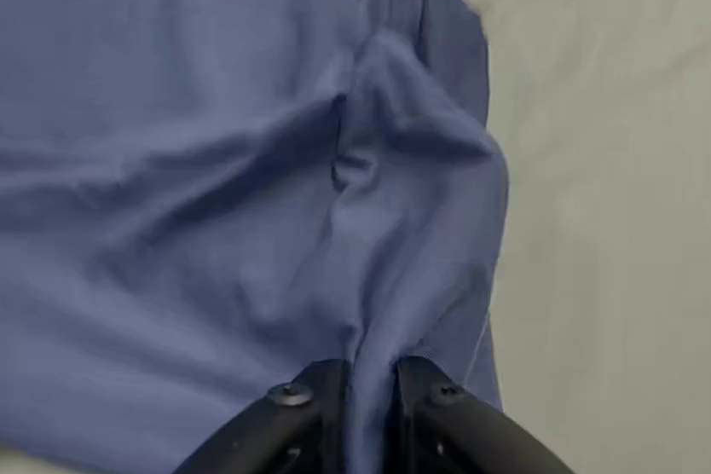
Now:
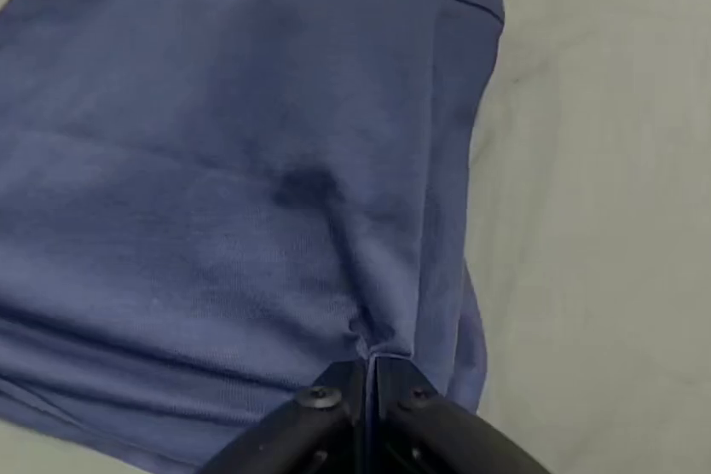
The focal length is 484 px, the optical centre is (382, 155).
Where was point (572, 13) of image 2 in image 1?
[596, 112]
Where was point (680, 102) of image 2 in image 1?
[688, 192]
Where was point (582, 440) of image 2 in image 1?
out of view
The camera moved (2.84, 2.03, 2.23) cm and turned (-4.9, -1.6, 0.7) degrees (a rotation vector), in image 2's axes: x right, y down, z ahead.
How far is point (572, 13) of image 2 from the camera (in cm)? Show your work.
In image 1: (596, 112)
Lens distortion: too large to triangulate
Depth ≈ 19.4 cm
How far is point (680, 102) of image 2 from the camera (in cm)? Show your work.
In image 1: (688, 192)
Lens distortion: too large to triangulate
Depth ≈ 17.6 cm
